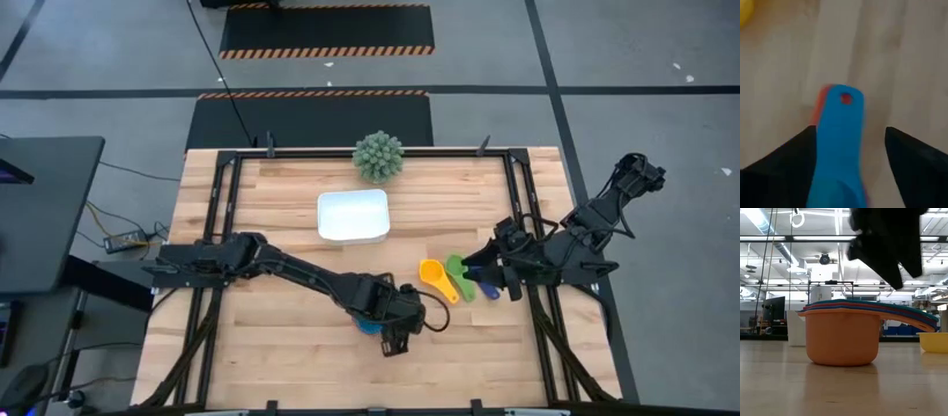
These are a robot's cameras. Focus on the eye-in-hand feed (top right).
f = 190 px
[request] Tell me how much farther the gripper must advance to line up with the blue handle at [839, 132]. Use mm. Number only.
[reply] 22
